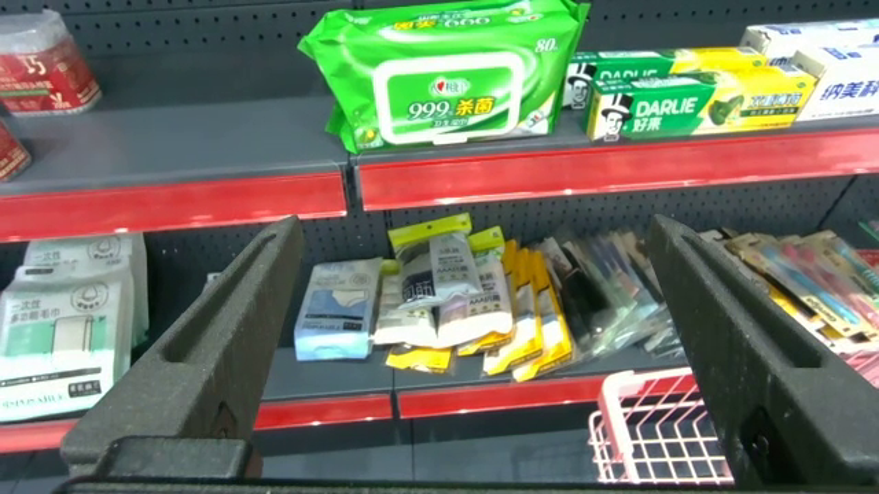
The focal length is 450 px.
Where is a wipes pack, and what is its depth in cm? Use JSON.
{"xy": [65, 301], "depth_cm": 65.9}
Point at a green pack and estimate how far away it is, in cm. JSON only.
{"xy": [444, 70], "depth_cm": 32.8}
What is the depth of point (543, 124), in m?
0.382
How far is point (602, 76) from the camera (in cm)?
38.3
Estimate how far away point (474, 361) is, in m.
0.685
